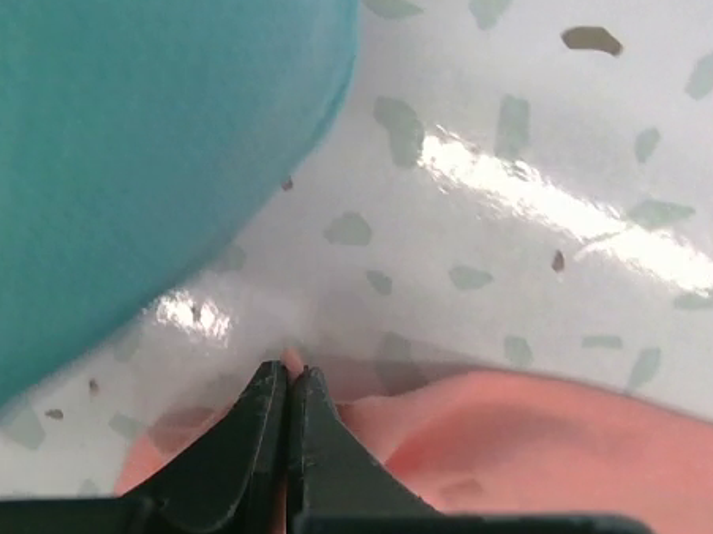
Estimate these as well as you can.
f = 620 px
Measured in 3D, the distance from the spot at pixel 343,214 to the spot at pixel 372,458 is 3 in.
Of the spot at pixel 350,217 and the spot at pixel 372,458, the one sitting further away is the spot at pixel 350,217.
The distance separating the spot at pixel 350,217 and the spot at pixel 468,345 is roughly 2 in.
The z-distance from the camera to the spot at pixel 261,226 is 6 in.
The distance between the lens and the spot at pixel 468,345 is 7 in.
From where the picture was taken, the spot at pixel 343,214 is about 6 in away.
